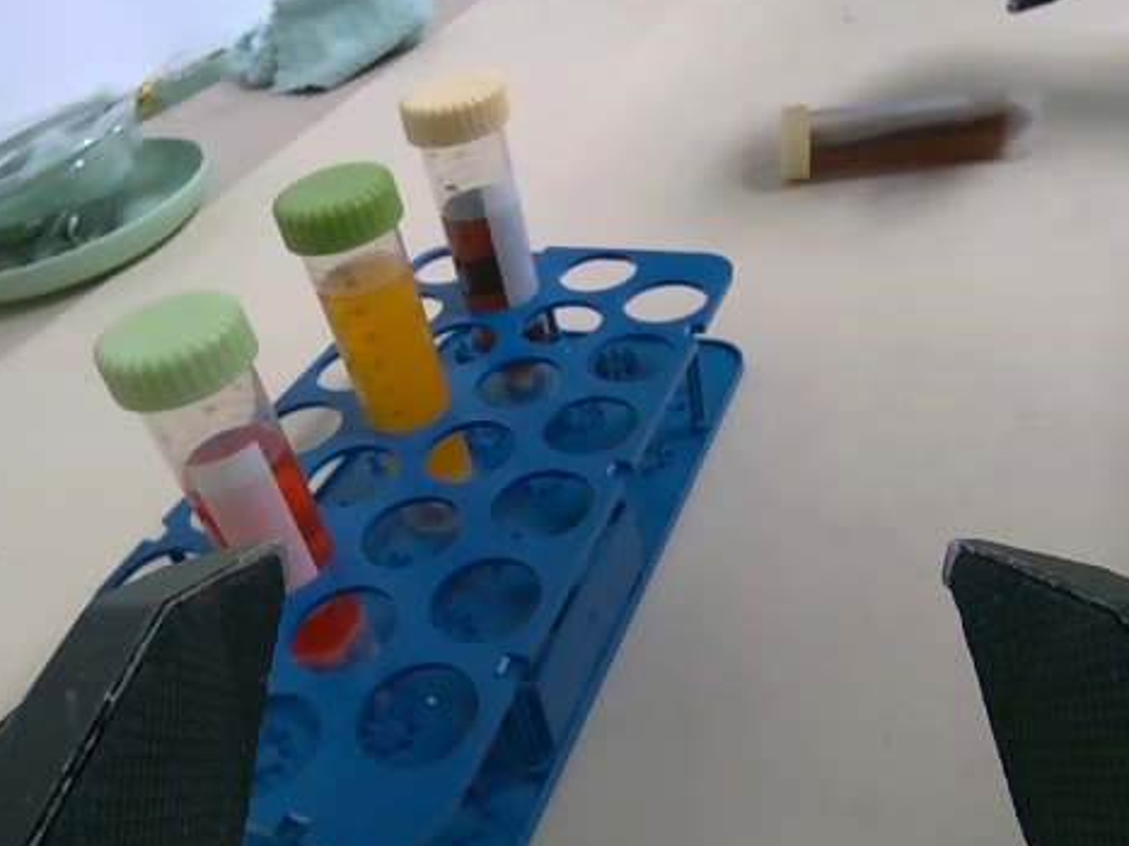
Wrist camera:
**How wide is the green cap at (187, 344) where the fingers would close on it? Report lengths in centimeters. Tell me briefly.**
A gripper closing on the green cap at (187, 344) needs an opening of about 3.2 cm.

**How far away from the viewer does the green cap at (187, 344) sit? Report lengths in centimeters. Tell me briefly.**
The green cap at (187, 344) has a depth from the camera of 20.1 cm.

